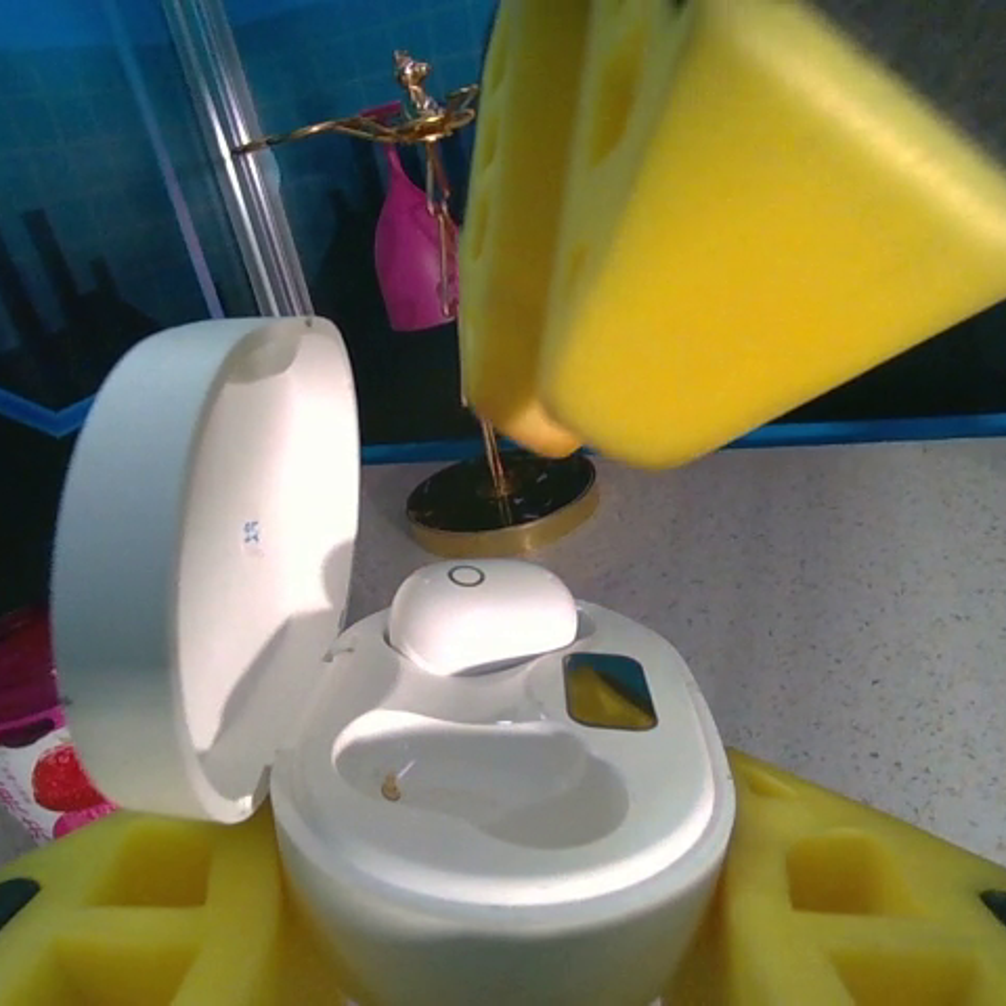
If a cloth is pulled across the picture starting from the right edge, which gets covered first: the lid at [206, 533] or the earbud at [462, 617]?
The earbud.

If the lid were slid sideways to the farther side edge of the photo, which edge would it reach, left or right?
Right.

